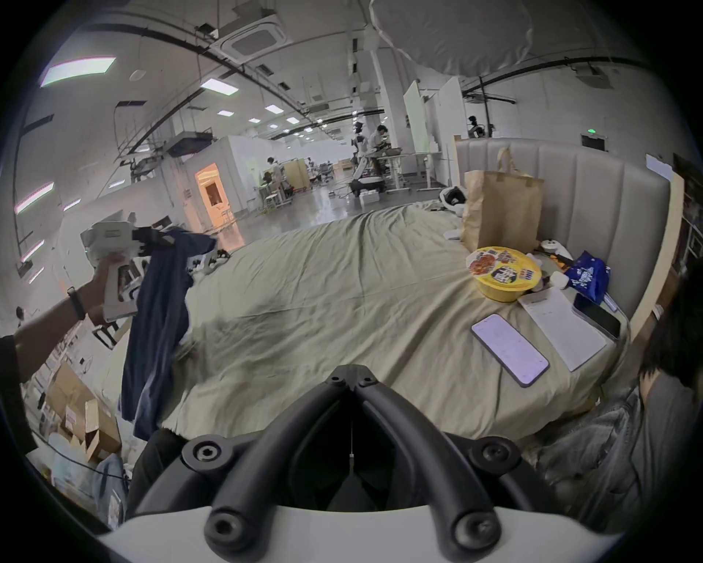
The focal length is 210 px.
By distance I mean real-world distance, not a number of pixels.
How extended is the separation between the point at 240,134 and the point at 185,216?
3.539m

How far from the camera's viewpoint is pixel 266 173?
563.6cm

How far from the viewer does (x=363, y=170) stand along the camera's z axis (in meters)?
3.922

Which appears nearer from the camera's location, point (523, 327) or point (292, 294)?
point (523, 327)

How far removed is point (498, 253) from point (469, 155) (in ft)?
2.331

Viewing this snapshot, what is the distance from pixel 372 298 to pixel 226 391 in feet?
1.309

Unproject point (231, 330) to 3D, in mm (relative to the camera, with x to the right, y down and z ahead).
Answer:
(-337, 137, 516)

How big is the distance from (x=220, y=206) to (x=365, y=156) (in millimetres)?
5654

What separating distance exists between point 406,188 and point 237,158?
570.5cm

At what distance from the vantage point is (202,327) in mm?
557

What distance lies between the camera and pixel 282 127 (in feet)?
18.908

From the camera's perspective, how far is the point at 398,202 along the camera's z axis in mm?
3183

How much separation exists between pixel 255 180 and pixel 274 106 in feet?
9.269

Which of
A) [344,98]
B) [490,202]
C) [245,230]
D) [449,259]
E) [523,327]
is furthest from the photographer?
[344,98]

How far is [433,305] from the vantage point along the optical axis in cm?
43.7

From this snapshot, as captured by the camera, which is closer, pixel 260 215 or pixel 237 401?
pixel 237 401

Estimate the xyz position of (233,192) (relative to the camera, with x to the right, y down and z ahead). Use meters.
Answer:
(-4.090, -3.088, 6.079)

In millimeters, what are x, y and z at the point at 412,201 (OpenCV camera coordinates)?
(971, -1278, 3082)

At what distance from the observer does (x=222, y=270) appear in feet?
3.134

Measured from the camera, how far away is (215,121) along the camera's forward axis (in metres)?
4.862

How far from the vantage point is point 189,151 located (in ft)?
15.495

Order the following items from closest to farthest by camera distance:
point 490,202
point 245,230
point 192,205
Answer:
point 490,202
point 245,230
point 192,205
